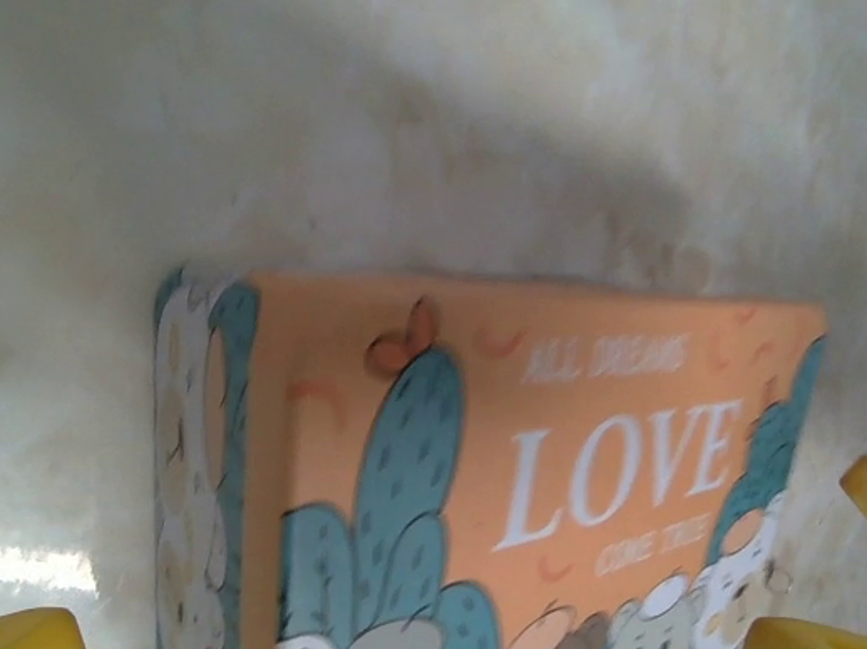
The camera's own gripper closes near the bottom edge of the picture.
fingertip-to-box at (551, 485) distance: 5cm
